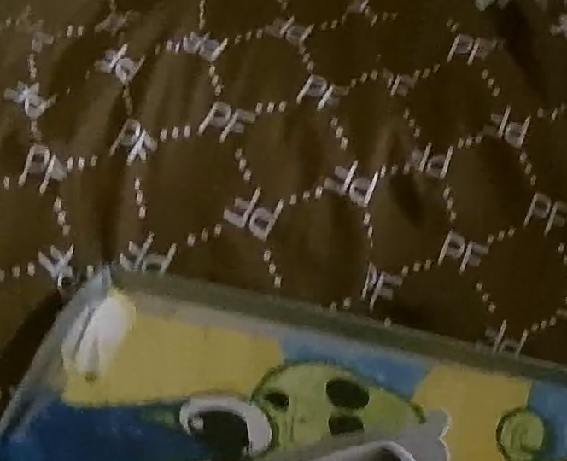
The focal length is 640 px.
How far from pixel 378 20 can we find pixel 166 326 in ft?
1.020

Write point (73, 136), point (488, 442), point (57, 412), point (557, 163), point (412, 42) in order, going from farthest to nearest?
point (412, 42) → point (557, 163) → point (73, 136) → point (488, 442) → point (57, 412)

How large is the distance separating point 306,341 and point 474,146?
20.6 cm

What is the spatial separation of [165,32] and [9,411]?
1.021ft

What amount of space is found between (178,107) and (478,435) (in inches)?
11.79

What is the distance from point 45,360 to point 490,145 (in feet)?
1.148

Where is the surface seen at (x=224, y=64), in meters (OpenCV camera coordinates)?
(-0.048, -0.126, 0.477)

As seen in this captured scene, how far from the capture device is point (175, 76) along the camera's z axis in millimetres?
462

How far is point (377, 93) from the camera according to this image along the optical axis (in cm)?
48.1

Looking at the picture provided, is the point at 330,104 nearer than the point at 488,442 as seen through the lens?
No

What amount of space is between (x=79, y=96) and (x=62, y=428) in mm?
235

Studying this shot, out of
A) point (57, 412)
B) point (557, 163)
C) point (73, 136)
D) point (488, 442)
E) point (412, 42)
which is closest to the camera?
point (57, 412)

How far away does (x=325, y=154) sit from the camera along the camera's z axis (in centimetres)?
44.8

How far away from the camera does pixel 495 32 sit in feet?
1.737

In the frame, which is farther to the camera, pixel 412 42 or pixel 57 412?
pixel 412 42

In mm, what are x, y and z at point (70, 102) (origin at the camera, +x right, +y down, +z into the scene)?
(-153, -93, 433)

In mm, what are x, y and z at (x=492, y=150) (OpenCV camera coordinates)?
(158, -64, 473)

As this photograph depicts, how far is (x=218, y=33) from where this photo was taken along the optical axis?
0.493 metres

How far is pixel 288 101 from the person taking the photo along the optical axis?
1.531 ft

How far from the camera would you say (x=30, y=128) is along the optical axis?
41.1 centimetres

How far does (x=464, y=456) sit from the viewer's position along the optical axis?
13.26 inches

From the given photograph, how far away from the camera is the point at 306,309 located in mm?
389

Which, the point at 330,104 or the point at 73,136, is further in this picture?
the point at 330,104
